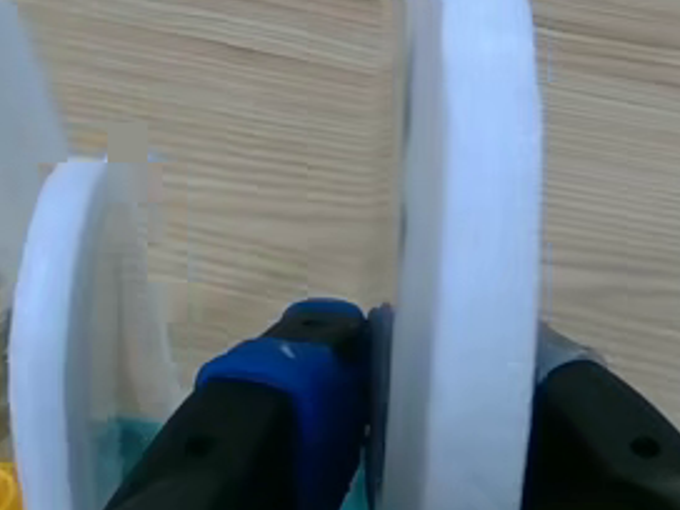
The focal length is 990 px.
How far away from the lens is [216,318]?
0.731 feet

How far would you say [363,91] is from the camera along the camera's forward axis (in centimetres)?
27.2

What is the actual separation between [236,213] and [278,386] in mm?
120

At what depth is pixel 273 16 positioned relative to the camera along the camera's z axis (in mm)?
286

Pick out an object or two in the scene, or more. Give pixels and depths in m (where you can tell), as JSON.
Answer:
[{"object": "thick white leaf card", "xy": [463, 133], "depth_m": 0.090}, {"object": "smaller white card", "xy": [81, 346]}]

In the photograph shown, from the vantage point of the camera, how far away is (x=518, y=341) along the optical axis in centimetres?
8.9

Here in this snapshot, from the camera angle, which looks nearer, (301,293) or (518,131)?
(518,131)

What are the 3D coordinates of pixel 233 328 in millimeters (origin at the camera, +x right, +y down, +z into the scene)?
(-24, 17, 221)

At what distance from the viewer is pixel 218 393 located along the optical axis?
12.4 centimetres

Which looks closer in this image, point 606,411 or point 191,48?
point 606,411

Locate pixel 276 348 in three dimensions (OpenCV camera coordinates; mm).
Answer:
(-9, 13, 134)

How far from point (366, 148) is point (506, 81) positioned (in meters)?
0.168

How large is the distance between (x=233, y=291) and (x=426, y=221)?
0.140 m

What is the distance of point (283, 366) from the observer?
13.0cm

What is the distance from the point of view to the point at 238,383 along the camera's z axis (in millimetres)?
127

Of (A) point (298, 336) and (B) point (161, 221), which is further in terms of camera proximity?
(B) point (161, 221)

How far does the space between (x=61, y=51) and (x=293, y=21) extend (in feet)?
0.216

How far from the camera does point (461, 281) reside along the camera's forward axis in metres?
0.089
